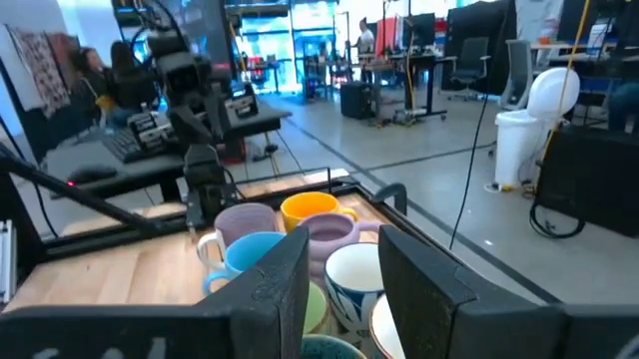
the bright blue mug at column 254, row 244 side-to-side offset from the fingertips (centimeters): left: 9.4
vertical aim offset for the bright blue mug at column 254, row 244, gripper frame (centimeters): down: 17.4
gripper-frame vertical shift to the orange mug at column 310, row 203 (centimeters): down: 16.5
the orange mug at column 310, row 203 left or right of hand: left
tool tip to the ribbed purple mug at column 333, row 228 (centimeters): 34.6
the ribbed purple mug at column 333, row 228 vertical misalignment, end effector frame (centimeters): down: 16.5
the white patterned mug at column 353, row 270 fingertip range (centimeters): 25.3
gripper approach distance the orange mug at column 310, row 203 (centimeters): 38.7
